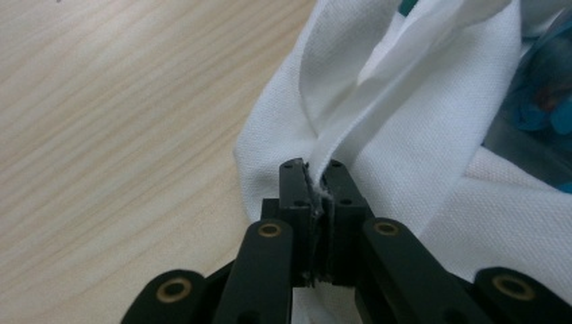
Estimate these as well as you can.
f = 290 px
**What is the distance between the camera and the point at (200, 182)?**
0.123 meters.

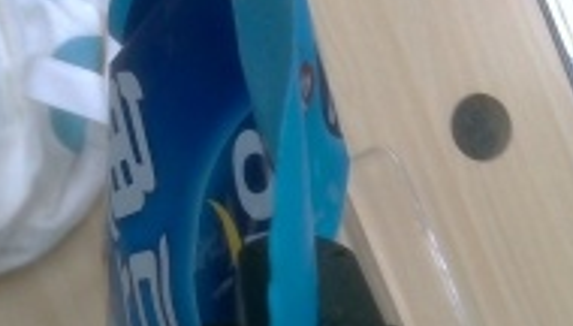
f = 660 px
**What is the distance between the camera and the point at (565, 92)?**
0.514 meters.

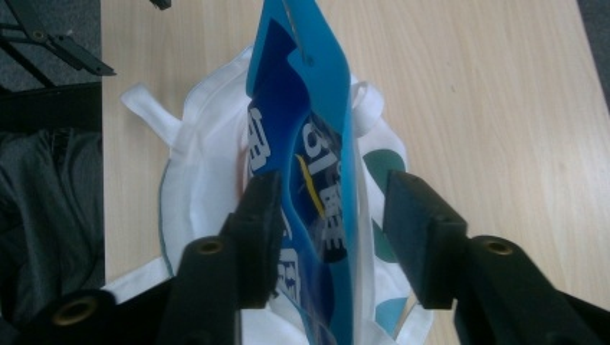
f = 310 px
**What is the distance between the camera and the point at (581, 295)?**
0.346 meters.

